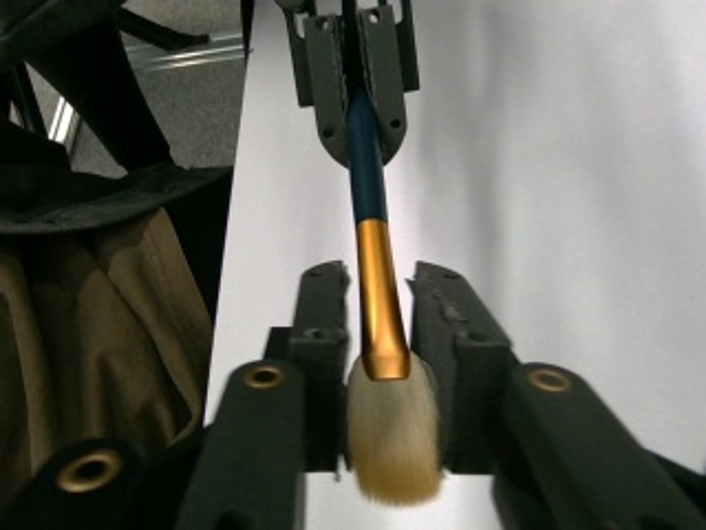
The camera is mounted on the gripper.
### closest to cam between the bristles near (396, 440) and pixel (142, 244)?
a) pixel (142, 244) b) the bristles near (396, 440)
b

### Note to self: check how much farther pixel (565, 87) is from the camera than the gold ferrule near (378, 308).
a) 3.3 cm b) 12.4 cm c) 1.7 cm d) 6.4 cm
b

### how far is pixel (603, 244) from the gold ferrule near (378, 308) in real life
a) 13.2 cm b) 6.3 cm
a

### Am I right that pixel (20, 369) is closer to the camera than pixel (682, 261), or not?
a) No b) Yes
a

### how far is pixel (49, 219) from the bristles near (396, 440) in real life
a) 31.2 cm b) 17.5 cm c) 55.8 cm
a

